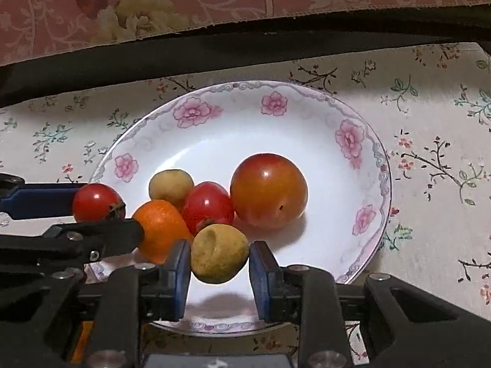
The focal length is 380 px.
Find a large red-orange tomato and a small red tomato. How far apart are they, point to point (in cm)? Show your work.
Large red-orange tomato: pixel (268, 191), depth ≈ 19.2 cm
Small red tomato: pixel (207, 206), depth ≈ 20.1 cm
Difference across the image ≈ 3.3 cm
Depth difference = 20.1 - 19.2 = 0.9 cm
Total distance = √(difference across the image² + depth difference²) = √(3.3² + 0.9²) = 3.4 cm
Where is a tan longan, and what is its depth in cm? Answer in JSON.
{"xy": [170, 184], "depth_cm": 22.3}
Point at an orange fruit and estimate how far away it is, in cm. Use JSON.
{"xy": [159, 227], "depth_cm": 19.3}
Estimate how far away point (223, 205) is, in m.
0.203
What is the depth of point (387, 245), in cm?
19.4
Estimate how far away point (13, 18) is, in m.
0.339
